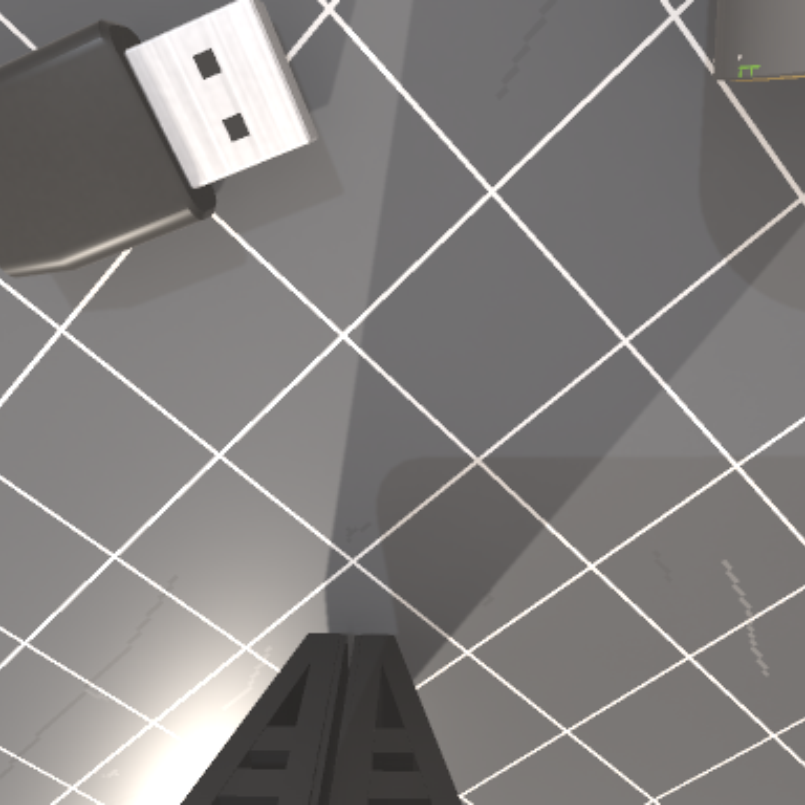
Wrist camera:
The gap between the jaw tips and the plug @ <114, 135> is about 72 millimeters.
